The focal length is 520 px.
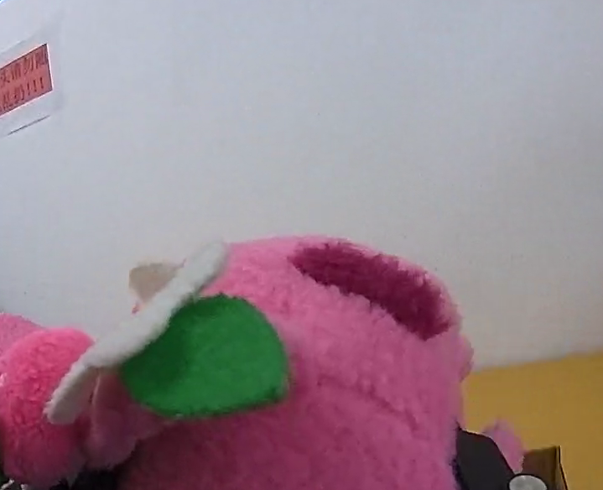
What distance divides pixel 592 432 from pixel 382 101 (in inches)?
23.58

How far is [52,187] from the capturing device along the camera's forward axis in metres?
1.048

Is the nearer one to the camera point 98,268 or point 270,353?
point 270,353

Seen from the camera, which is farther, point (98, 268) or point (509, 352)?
point (98, 268)

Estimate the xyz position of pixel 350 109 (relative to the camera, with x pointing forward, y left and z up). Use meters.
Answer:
(0.840, -0.083, 0.226)

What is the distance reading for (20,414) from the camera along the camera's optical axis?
7.3cm

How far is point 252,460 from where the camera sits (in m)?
0.076

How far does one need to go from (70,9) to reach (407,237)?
858 millimetres

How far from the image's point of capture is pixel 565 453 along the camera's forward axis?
54.3 centimetres

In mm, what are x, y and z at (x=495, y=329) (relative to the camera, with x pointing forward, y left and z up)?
(835, -333, -144)

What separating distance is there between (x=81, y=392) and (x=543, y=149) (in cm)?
83.0

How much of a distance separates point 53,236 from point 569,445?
107.1 cm

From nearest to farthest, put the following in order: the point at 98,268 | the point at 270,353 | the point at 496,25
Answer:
the point at 270,353
the point at 496,25
the point at 98,268

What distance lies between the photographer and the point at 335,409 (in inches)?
3.25

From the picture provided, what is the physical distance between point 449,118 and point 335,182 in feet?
0.718

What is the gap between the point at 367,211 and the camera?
33.96 inches

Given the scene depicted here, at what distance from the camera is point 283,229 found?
0.911 metres

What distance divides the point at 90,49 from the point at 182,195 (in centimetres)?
38.7

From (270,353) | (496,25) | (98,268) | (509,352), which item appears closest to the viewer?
(270,353)

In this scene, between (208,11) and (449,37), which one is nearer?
(449,37)

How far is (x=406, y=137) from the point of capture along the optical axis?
2.699 feet

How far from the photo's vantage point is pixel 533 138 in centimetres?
76.3

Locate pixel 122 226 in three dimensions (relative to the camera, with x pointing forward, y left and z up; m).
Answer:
(1.007, 0.365, 0.038)
